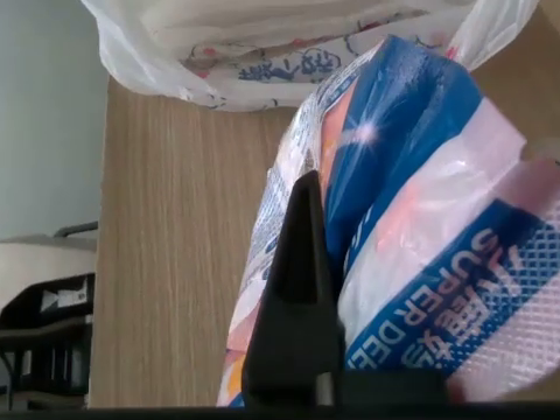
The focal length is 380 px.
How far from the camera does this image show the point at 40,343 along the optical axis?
0.774m

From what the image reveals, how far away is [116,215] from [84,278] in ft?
2.242

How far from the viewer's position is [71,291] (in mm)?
881

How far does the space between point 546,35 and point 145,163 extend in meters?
0.440

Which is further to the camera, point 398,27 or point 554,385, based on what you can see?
point 398,27

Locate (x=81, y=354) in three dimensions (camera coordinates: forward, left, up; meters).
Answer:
(0.824, 0.420, -0.306)

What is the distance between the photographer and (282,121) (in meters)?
0.348

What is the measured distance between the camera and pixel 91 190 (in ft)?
3.570

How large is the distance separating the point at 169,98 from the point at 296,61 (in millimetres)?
126

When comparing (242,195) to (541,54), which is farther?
(541,54)

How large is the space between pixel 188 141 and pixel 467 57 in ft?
0.831

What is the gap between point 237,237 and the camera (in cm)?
29.9

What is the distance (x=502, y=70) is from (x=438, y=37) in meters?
0.075

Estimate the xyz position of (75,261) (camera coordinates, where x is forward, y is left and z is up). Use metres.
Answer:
(0.906, 0.475, -0.121)

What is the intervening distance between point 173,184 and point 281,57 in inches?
6.51

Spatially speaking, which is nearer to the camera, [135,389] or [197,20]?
[135,389]

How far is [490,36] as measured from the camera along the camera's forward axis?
31.6 cm

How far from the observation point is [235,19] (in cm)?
38.3

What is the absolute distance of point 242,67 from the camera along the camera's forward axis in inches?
14.67

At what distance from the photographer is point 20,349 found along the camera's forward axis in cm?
75.6

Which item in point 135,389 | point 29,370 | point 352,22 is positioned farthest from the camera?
point 29,370

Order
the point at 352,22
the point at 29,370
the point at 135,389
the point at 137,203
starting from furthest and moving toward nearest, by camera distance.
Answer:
the point at 29,370 > the point at 352,22 > the point at 137,203 > the point at 135,389

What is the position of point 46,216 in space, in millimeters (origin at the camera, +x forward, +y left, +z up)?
(1032, 617, -17)
